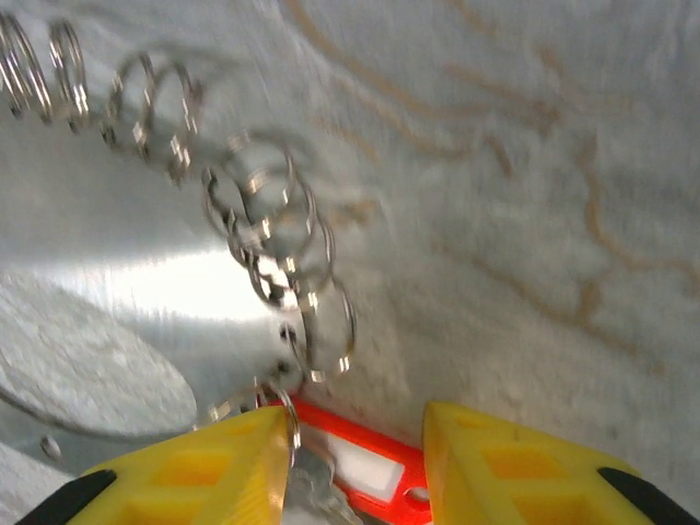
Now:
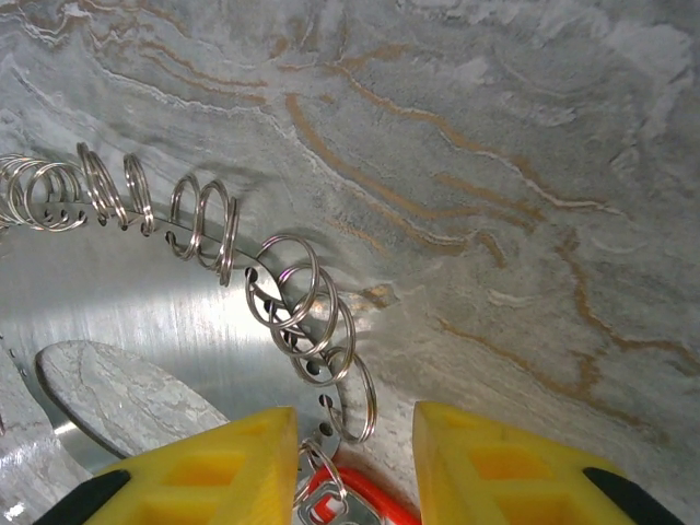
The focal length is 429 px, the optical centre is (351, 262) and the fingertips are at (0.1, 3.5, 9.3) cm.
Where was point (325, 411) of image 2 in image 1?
[286, 344]
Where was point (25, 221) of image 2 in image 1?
out of view
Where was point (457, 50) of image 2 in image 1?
out of view
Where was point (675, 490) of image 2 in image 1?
[662, 422]
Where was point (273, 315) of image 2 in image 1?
[234, 231]
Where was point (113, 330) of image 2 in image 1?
[24, 256]
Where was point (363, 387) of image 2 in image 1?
[338, 321]
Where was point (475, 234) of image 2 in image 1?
[482, 138]
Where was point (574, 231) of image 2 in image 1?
[594, 134]
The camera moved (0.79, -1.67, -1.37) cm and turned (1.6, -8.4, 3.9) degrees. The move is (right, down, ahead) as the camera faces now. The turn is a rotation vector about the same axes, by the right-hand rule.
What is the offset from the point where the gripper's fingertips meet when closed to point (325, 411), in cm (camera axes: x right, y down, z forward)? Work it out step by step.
In image 1: (286, 344)
Lens distortion: small
Corrected for the turn = (286, 344) rotated by (-1.6, 8.4, -3.9) degrees = (355, 358)
Shift in y = 358 − 411 = -53 px
Pixels from centre = 358 − 262 = 96 px
Depth = (focal length × move down − pixels from centre × move ahead) / shift = (429 × (-1.67) − 96 × (-1.37)) / (-53) = (-716.43 − (-131.52)) / (-53) = -584.91 / (-53) = 11.0 cm
Right of the camera = (x − centre x) × depth / focal length = (325 − 351) × 11.0 / 429 = -0.7 cm
Down from the camera = (y − centre y) × depth / focal length = (411 − 262) × 11.0 / 429 = 3.8 cm
From the fingertips = (right, down, depth) − fingertips = (-0.7, 3.8, 11.0) − (0.1, 3.5, 9.3) = (-0.8, 0.3, 1.7) cm
Would the fingertips close on that exact spot? maybe
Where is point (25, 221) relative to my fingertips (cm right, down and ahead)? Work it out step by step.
In image 1: out of view, so can't triangulate
Depth ≈ 15.8 cm
Right of the camera ≈ -12.2 cm
Down from the camera ≈ -1.6 cm
From the fingertips = (right, down, depth) − fingertips = (-12.2, -1.6, 15.8) − (0.1, 3.5, 9.3) = (-12.3, -5.1, 6.5) cm
Would the fingertips close on that exact spot? no
